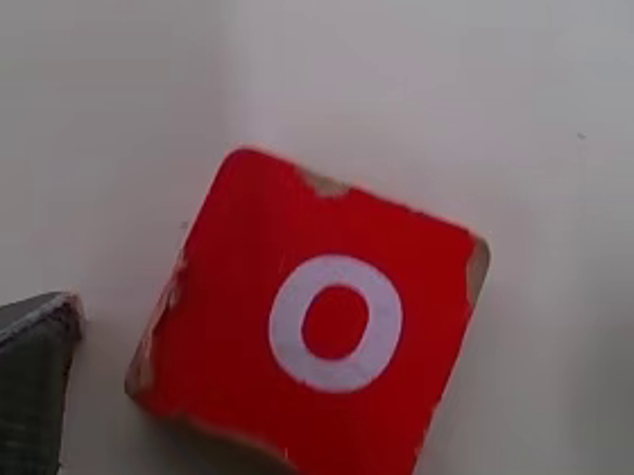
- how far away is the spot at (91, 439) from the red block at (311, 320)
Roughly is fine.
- Around 3 centimeters
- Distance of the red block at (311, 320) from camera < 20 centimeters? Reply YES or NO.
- YES
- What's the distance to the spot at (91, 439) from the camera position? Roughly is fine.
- Around 9 centimeters
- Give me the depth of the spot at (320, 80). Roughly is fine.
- Around 10 centimeters
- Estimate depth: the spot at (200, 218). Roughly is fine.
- Around 9 centimeters
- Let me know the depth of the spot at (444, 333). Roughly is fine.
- Around 9 centimeters
